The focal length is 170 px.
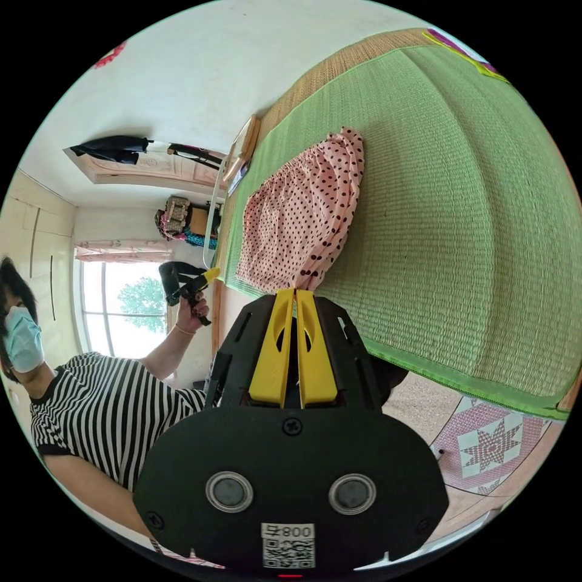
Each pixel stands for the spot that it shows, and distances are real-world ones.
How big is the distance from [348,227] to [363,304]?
0.397 ft

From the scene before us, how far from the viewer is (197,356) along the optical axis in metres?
2.869

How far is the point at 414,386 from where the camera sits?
57.0cm

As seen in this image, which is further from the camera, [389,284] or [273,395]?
[389,284]

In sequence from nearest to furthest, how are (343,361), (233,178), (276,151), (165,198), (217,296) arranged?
(343,361) < (276,151) < (233,178) < (165,198) < (217,296)

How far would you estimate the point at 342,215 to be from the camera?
225mm

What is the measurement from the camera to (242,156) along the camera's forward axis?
61.6 cm

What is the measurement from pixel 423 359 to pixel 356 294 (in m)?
0.126

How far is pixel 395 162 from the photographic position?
17.6cm

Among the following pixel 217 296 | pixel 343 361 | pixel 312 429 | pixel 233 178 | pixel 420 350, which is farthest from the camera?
pixel 217 296

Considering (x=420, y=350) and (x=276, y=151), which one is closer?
(x=420, y=350)

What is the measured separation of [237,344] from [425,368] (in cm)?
20.1

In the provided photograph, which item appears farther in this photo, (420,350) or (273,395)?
(420,350)

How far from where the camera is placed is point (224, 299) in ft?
9.192

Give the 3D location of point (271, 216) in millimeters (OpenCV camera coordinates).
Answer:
(-66, -229, 455)

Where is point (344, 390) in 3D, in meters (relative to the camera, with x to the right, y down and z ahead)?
(0.020, 0.038, 0.062)

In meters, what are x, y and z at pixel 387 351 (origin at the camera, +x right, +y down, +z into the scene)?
(0.120, 0.071, 0.195)

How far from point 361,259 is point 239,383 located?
226mm

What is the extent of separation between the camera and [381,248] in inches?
8.16

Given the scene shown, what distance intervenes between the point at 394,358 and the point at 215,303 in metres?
3.041

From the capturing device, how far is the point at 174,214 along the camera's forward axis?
1688mm

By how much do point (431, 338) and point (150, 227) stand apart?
3.200 metres

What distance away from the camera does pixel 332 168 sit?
0.836ft
